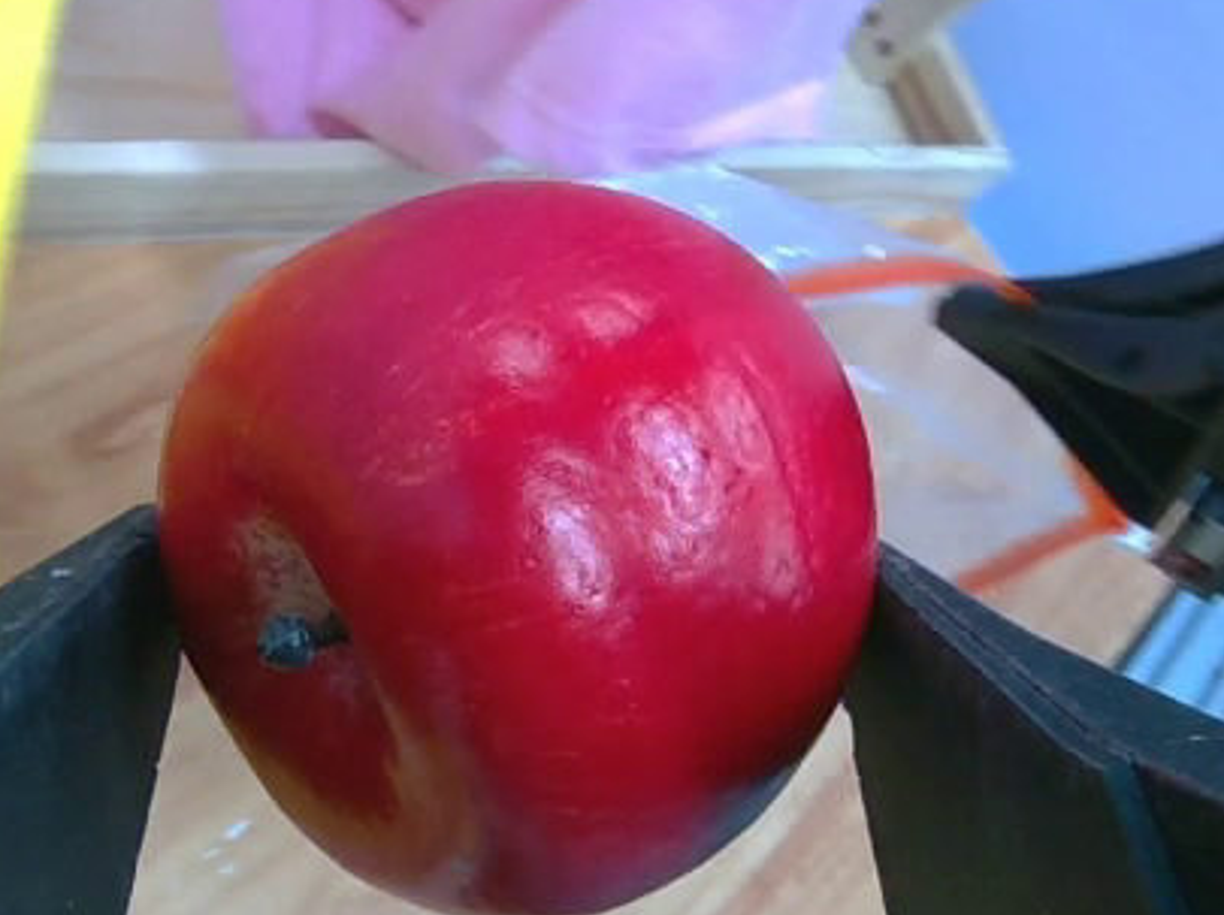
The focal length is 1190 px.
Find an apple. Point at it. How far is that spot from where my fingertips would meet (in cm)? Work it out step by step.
Where the fingertips would meet: at (511, 547), depth ≈ 14.9 cm
Apple: at (524, 542), depth ≈ 9.9 cm
Forward = object depth - fingertip depth = 9.9 - 14.9 = -5.0 cm
Right of the fingertips ≈ 0.1 cm
Down from the fingertips ≈ -0.7 cm
Distance = √(forward² + right² + down²) = √((-5.0)² + 0.1² + (-0.7)²) = 5.0 cm
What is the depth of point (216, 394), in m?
0.114
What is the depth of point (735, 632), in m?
0.105
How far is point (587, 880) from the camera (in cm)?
11.0
